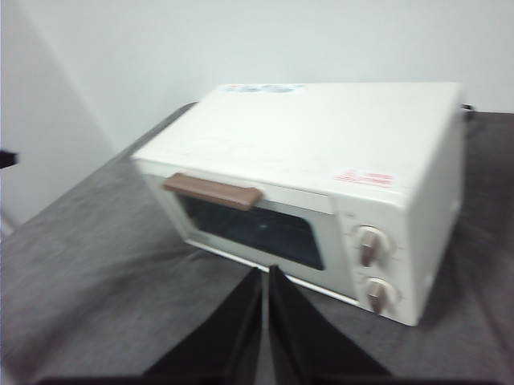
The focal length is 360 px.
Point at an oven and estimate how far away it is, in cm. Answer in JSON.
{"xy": [312, 196], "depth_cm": 33.8}
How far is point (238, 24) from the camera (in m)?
0.83
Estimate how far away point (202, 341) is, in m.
0.08
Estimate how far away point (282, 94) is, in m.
0.50
